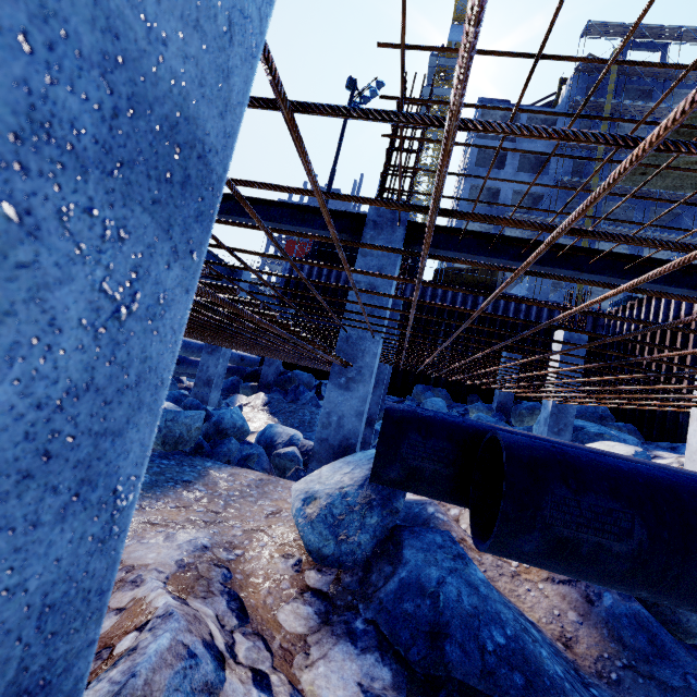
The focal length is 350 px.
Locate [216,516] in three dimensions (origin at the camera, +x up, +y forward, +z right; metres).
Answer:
(-1.69, 3.49, -1.33)

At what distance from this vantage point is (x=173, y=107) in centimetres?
46

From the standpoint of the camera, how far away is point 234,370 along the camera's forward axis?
17344 mm

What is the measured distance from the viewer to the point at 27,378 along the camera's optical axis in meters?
0.35

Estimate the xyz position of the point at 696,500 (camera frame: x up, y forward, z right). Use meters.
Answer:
(-0.76, 1.74, 1.74)

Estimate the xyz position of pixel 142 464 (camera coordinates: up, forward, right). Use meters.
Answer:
(-0.18, 0.55, -0.32)

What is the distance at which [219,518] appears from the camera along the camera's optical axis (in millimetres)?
3459

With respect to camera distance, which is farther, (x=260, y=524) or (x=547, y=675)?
(x=260, y=524)

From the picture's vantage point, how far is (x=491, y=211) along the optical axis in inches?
1323

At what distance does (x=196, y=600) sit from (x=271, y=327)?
1.81 metres

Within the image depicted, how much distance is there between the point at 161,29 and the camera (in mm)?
419

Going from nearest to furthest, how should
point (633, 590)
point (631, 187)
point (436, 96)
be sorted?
1. point (633, 590)
2. point (631, 187)
3. point (436, 96)

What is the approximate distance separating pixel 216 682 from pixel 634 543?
6.83 ft

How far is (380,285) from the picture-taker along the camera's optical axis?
199 inches

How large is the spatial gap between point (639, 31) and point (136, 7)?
51.9 meters

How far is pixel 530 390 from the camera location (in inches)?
289

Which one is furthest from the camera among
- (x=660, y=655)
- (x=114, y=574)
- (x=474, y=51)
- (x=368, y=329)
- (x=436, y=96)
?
(x=436, y=96)

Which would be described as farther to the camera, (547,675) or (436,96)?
(436,96)

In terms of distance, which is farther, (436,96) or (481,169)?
(436,96)

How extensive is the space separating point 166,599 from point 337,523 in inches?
55.9

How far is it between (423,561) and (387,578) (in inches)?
12.1

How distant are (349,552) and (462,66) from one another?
10.4 ft

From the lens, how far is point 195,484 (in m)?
4.26
